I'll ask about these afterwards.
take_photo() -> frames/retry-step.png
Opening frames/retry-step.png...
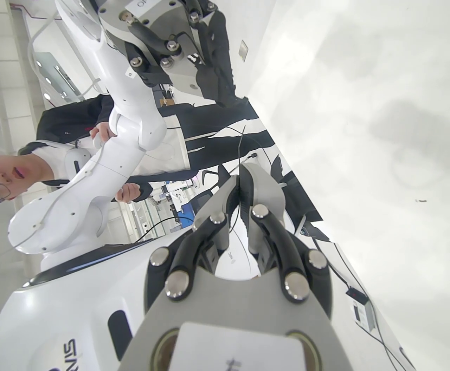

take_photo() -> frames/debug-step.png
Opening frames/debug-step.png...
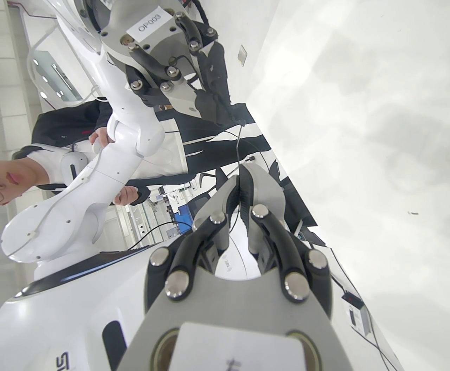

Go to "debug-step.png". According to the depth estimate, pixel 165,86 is 11.4 cm from the camera.
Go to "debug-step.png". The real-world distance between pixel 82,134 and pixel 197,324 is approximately 94.9 cm.
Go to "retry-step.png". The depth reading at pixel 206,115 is 84.7 cm.
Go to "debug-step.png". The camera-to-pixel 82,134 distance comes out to 68.5 cm.
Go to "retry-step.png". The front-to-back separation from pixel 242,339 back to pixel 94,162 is 33.5 cm.
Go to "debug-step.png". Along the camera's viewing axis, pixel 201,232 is 7.8 cm out.
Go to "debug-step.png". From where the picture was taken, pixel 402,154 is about 24.0 cm away.
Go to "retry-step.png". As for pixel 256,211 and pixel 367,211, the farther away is pixel 367,211.
